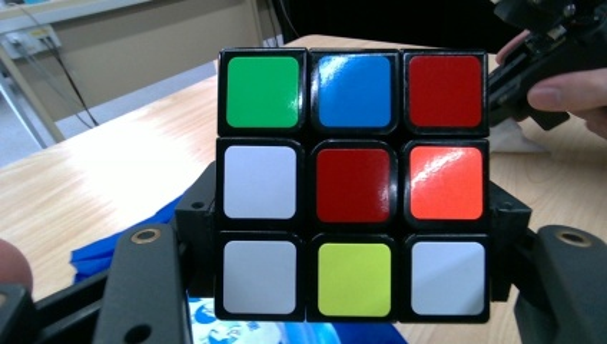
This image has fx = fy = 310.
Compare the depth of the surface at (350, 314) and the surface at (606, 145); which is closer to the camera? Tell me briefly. It looks like the surface at (350, 314) is nearer.
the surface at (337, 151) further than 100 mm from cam no
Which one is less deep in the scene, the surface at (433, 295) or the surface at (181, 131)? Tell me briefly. The surface at (433, 295) is the nearer one.
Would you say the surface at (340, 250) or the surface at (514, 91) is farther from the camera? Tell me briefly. It would be the surface at (514, 91).
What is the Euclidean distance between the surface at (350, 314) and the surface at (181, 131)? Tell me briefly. It comes to 358 mm.
